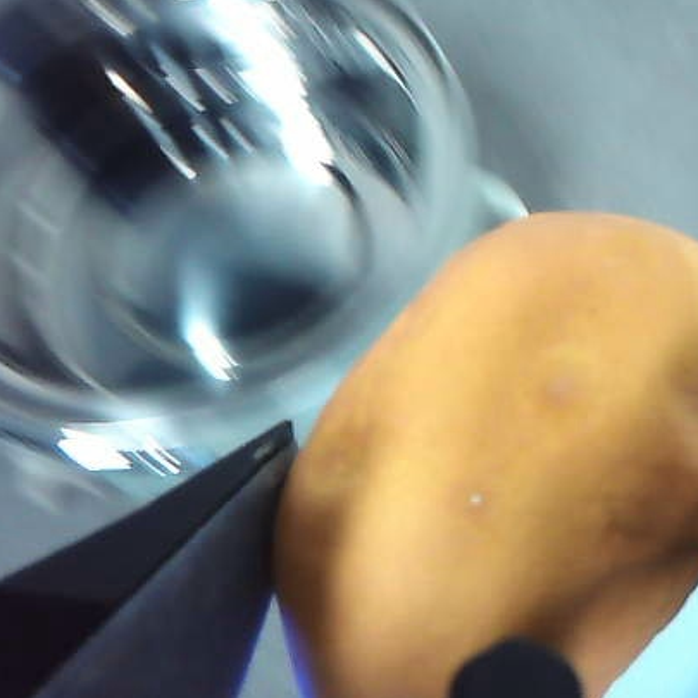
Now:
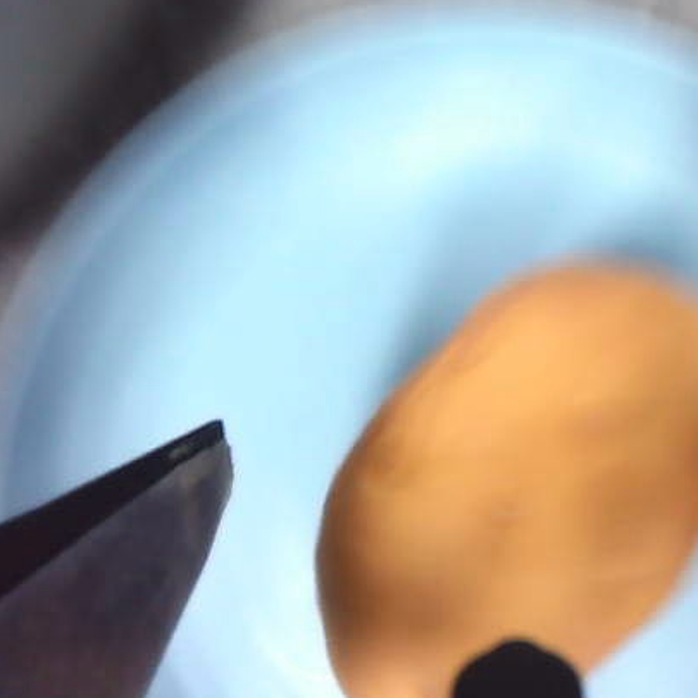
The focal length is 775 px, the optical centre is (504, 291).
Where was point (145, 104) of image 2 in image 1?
hidden
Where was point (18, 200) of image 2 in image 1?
hidden
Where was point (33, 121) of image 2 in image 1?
hidden
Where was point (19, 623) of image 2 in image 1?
on the gripper
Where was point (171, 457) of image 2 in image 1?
on the gripper
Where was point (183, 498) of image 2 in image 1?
on the gripper
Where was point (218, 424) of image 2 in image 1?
on the gripper
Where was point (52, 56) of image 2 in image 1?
hidden
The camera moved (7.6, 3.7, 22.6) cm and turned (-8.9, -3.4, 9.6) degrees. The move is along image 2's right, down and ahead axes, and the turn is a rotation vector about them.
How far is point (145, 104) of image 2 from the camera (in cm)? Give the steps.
Match in image 1: hidden, so can't triangulate
Depth by eye ≈ 19.6 cm
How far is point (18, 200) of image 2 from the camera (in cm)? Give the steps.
Match in image 1: hidden, so can't triangulate
Depth by eye ≈ 19.4 cm
